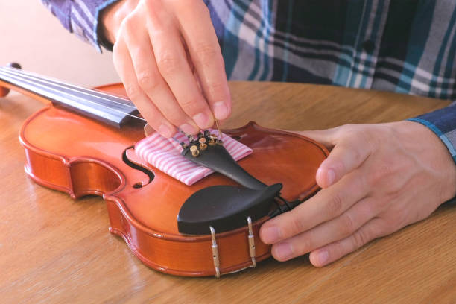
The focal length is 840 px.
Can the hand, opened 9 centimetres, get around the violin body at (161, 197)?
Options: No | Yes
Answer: No
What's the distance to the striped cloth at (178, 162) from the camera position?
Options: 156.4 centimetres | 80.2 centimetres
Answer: 80.2 centimetres
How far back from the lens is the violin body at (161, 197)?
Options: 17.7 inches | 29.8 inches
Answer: 29.8 inches
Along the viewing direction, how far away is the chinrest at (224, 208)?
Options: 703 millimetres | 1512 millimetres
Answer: 703 millimetres
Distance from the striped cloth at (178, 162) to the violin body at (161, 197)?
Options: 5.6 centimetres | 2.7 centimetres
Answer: 5.6 centimetres
